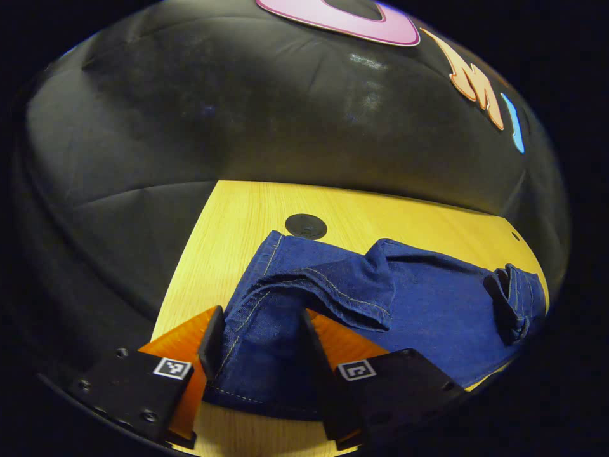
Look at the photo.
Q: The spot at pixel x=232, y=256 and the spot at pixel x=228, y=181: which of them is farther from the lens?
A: The spot at pixel x=228, y=181.
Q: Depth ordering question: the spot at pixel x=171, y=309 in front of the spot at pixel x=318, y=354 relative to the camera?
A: Nope.
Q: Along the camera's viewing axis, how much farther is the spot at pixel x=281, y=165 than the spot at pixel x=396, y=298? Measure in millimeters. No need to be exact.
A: About 146 mm.
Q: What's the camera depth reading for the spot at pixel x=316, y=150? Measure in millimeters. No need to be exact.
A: About 304 mm.
